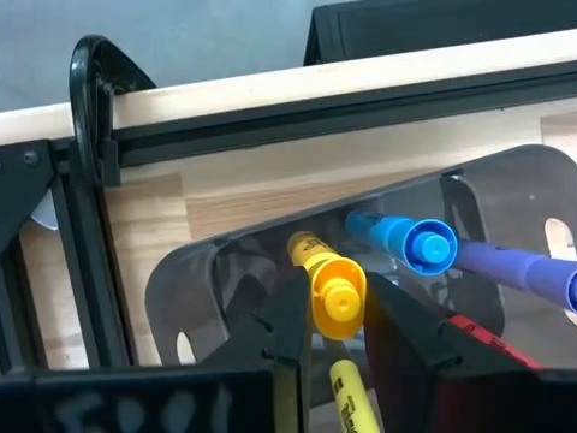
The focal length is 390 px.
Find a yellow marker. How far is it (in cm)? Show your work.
Pixel: (355, 409)
Edges: (336, 401), (365, 394)
Span in pixels = sqrt((365 - 336)^2 + (401 - 394)^2) = 30 px
Real span ≈ 1.6 cm
Distance from the camera = focal length * real span / span in pixels = 390 * 1.6 / 30 = 20.8 cm
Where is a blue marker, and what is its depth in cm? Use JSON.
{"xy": [418, 241], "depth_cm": 12.4}
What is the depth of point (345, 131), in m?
0.233
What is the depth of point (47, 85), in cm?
102.3
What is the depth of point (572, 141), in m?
0.252
